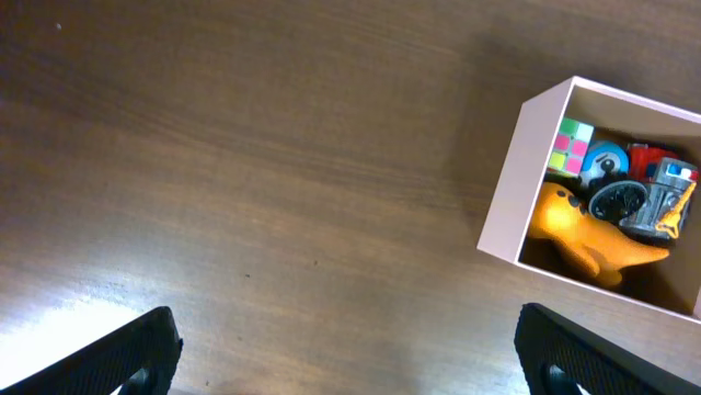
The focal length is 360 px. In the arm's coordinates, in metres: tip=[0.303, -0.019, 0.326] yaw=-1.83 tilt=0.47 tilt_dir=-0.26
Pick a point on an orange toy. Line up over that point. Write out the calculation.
Orange toy: at (595, 247)
Going straight down, the gripper lands at: (350, 231)
Offset right in the image: about 0.254 m
Offset up in the image: about -0.010 m
Image right, in the arm's axes = (cos(yaw), sin(yaw)) = (cos(-1.83), sin(-1.83)) = (-0.256, -0.967)
Image up, in the arm's axes = (-sin(yaw), cos(yaw)) = (0.967, -0.256)
Move = offset right * image right + offset up * image up = 0.254 * (-0.256, -0.967) + (-0.010) * (0.967, -0.256) = (-0.075, -0.243) m
Goal = tip + move = (0.303, -0.019) + (-0.075, -0.243) = (0.228, -0.262) m
Distance to move = sqrt((-0.075)^2 + (-0.243)^2) = 0.254 m
Already lined up (within 0.02 m)? 0.254 >= 0.02, so no
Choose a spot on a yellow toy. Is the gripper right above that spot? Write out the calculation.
Yellow toy: at (668, 225)
Going straight down, the gripper lands at: (350, 231)
Offset right in the image: about 0.319 m
Offset up in the image: about 0.013 m
Image right, in the arm's axes = (cos(yaw), sin(yaw)) = (cos(-1.83), sin(-1.83)) = (-0.256, -0.967)
Image up, in the arm's axes = (-sin(yaw), cos(yaw)) = (0.967, -0.256)
Move = offset right * image right + offset up * image up = 0.319 * (-0.256, -0.967) + 0.013 * (0.967, -0.256) = (-0.069, -0.312) m
Goal = tip + move = (0.303, -0.019) + (-0.069, -0.312) = (0.234, -0.331) m
Distance to move = sqrt((-0.069)^2 + (-0.312)^2) = 0.320 m
Lined up (within 0.02 m)? 0.320 >= 0.02, so no
